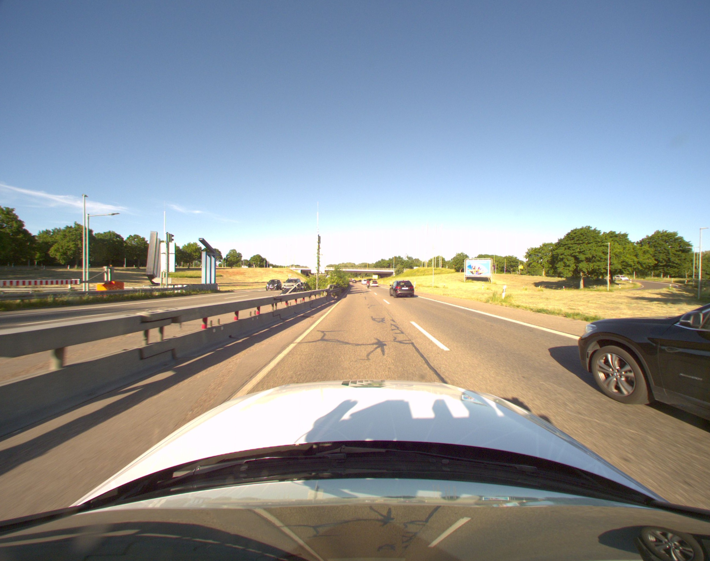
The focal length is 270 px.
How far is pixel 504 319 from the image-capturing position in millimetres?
9782

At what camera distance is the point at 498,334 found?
281 inches

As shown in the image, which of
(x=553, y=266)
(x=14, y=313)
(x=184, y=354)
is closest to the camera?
(x=184, y=354)

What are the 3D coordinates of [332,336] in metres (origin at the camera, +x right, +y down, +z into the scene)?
(-0.73, 1.54, 7.18)

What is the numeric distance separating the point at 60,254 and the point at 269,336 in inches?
4465

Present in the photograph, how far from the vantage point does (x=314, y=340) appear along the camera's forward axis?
6.72 meters

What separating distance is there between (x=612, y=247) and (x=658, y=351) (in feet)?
248

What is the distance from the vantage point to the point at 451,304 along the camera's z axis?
15699 millimetres

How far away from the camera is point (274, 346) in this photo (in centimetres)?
613

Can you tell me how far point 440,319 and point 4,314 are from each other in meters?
17.8

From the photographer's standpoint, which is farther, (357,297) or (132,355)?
(357,297)

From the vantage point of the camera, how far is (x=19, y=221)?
64448mm

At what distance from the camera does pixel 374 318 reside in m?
10.6

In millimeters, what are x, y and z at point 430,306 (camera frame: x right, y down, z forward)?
(3937, 1521, 14829)

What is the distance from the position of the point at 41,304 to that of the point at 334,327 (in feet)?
53.0

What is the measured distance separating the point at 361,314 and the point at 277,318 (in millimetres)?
3884

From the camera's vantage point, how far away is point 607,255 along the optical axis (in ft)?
176

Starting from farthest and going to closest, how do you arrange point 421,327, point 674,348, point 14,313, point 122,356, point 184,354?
point 14,313 → point 421,327 → point 184,354 → point 122,356 → point 674,348

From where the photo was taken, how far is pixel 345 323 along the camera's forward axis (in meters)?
9.45

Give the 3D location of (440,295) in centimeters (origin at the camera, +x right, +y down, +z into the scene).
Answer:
(753, 154, 2468)

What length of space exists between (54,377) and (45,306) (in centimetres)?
1642

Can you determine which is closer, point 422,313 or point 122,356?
point 122,356
